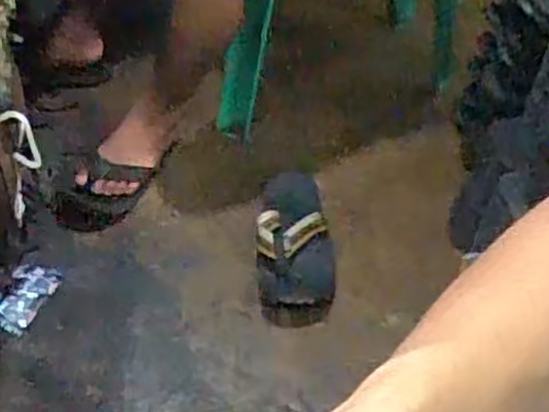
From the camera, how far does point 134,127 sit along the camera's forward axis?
1332 mm

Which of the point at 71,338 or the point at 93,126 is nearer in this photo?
the point at 71,338

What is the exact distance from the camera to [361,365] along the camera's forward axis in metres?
1.122

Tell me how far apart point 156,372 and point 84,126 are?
61.0cm

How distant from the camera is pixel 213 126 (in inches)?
58.23

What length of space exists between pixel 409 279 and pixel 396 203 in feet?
0.514

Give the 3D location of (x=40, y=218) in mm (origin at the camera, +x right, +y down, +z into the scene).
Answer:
(-377, 20, 1202)

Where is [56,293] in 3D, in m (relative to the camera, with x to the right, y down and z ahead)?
(-0.326, 0.131, 1.117)

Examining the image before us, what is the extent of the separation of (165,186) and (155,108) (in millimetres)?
197

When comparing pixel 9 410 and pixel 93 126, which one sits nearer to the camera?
pixel 9 410

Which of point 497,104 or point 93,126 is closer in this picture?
point 497,104

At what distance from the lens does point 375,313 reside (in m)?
1.182

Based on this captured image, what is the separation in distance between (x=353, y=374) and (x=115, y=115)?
795 millimetres

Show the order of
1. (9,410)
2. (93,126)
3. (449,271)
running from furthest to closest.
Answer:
(93,126)
(449,271)
(9,410)

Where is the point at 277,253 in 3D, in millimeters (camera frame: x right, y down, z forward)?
(1, 73, 1197)

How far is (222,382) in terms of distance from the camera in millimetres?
1068

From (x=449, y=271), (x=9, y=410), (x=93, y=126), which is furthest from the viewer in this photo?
(x=93, y=126)

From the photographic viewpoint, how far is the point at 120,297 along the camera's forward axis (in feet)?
3.693

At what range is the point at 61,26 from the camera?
1.439m

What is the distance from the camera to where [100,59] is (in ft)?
5.084

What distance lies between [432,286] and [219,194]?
37.1 cm

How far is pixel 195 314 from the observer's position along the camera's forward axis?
1.125 meters

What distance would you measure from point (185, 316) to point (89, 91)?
62.5 centimetres
